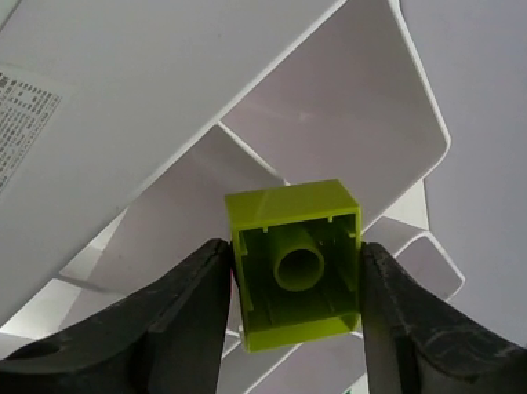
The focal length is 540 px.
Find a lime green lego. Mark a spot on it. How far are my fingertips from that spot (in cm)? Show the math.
Where the fingertips would meet: at (294, 253), depth ≈ 14.9 cm
Lime green lego: at (294, 232), depth ≈ 14.0 cm
Ahead = object depth - fingertip depth = 14.0 - 14.9 = -0.9 cm
Right of the fingertips ≈ 0.0 cm
Down from the fingertips ≈ -0.7 cm
Distance = sqrt(ahead^2 + right^2 + down^2) = sqrt((-0.9)^2 + 0.0^2 + (-0.7)^2) = 1.1 cm
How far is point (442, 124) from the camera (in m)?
0.187
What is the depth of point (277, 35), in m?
0.128
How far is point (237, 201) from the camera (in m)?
0.143
